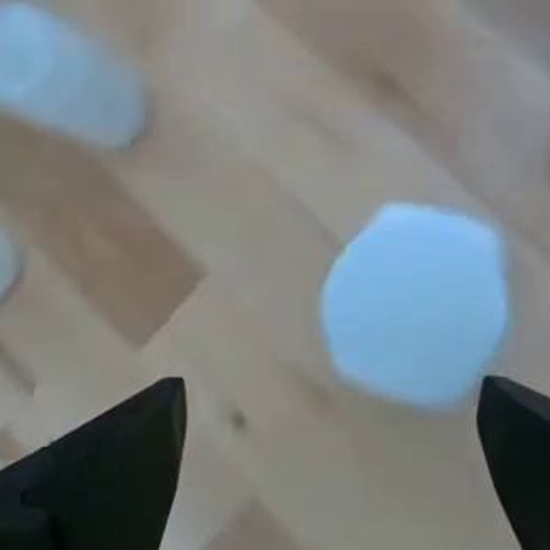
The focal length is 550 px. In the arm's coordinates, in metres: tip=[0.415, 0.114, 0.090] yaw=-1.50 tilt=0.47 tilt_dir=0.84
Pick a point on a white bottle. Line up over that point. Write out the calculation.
White bottle: at (49, 77)
Spot straight below the gripper: (351, 392)
Gap right in the picture: about -0.101 m
Gap up in the picture: about 0.089 m
Picture right, in the arm's axes = (cos(yaw), sin(yaw)) = (cos(-1.50), sin(-1.50)) = (0.071, -0.997)
Picture up, in the arm's axes = (-sin(yaw), cos(yaw)) = (0.997, 0.071)
Move = gap right * picture right + gap up * picture up = -0.101 * (0.071, -0.997) + 0.089 * (0.997, 0.071) = (0.082, 0.107) m
Target = tip + move = (0.415, 0.114) + (0.082, 0.107) = (0.497, 0.221) m
Length of the move = sqrt(0.082^2 + 0.107^2) = 0.135 m
Lined up before the move (within 0.02 m)? 0.135 >= 0.02, so no
